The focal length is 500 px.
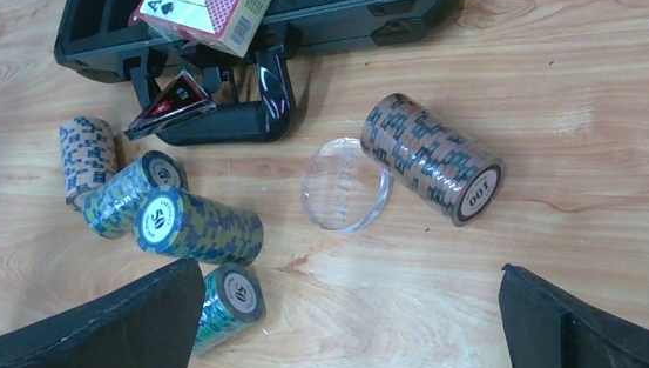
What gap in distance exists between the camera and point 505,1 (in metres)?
0.282

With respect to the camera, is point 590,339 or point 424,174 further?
point 424,174

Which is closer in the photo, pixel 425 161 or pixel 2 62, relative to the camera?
pixel 425 161

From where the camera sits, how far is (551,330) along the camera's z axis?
9.9cm

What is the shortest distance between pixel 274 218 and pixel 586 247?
0.189 meters

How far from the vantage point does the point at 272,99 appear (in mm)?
319

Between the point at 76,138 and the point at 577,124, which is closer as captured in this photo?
the point at 577,124

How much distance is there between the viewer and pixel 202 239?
29.4cm

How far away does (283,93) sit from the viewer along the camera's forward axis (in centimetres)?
31.7

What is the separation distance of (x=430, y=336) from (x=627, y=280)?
0.098 m

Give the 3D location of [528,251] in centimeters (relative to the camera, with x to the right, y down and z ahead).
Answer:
(10.0, 3.3, 23.8)

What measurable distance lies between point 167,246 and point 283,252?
0.072 m

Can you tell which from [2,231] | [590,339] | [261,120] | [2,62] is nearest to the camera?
[590,339]

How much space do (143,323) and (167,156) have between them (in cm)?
28.4

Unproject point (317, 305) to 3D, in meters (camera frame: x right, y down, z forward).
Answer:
(-0.004, 0.072, 0.296)

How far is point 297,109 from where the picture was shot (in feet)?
1.134

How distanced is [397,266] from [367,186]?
0.165ft

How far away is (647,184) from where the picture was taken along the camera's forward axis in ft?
0.714

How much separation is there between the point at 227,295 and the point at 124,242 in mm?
153

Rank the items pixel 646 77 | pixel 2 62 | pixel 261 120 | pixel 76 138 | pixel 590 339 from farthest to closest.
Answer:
pixel 2 62, pixel 76 138, pixel 261 120, pixel 646 77, pixel 590 339

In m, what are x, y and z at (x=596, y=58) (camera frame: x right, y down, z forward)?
(0.138, -0.064, 0.245)

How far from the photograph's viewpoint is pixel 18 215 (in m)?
0.505

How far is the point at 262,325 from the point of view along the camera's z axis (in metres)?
0.315
